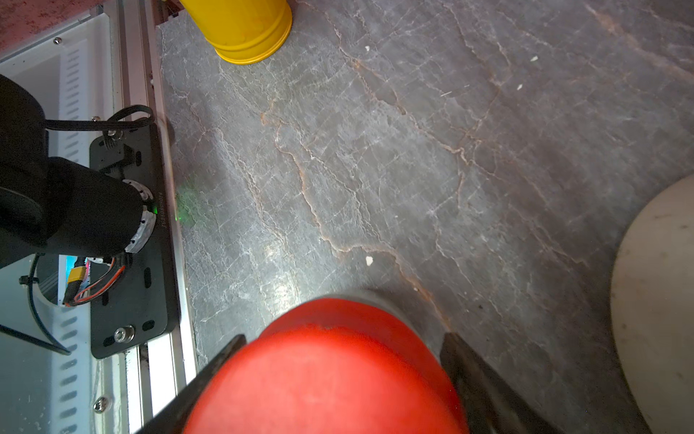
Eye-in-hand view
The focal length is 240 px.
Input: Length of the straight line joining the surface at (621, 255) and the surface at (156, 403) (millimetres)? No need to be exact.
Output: About 342 mm apart.
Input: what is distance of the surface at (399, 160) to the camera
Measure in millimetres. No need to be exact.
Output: It's roughly 203 mm from the lens.
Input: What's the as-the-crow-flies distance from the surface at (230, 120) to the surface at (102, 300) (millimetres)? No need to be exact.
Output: About 182 mm.
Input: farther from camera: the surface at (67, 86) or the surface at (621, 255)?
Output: Farther: the surface at (67, 86)
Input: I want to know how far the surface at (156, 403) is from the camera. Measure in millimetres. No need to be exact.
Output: The camera is 186 mm from the surface at (156, 403).
